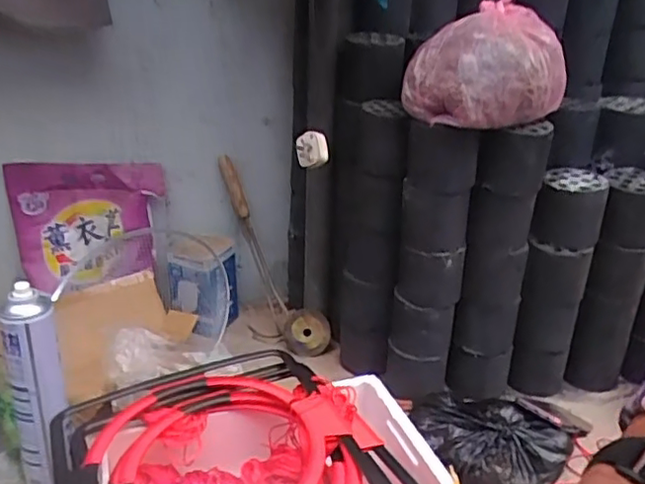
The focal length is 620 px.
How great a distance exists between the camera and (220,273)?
121.6 centimetres

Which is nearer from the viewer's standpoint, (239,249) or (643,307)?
(643,307)

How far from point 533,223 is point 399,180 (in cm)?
21.9

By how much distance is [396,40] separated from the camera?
977 mm

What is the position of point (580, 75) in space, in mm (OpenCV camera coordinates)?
(490, -317, 1180)

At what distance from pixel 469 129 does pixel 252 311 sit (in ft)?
2.239

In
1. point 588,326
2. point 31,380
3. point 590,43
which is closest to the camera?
point 31,380

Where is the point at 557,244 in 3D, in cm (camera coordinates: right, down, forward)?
(37.2, 0.4, 98.2)

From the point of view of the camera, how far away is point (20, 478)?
91.9 centimetres

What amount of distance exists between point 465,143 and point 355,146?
0.197 meters

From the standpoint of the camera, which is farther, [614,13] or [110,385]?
[614,13]

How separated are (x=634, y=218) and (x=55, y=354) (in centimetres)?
88.0

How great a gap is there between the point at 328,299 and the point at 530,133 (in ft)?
1.852

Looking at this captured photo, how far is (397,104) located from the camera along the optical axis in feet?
3.302

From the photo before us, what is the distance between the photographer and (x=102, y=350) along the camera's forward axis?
1.074 meters

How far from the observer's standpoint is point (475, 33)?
826 mm

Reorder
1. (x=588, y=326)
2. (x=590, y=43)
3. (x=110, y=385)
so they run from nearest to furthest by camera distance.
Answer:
(x=110, y=385) → (x=588, y=326) → (x=590, y=43)

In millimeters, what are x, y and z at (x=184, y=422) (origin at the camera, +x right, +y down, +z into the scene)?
(-179, 234, 805)

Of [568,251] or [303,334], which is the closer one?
[568,251]

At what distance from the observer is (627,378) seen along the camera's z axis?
111.8 centimetres

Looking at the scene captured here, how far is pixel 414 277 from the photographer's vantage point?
0.981m

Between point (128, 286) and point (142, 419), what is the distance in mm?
453

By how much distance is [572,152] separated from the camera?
1031 mm
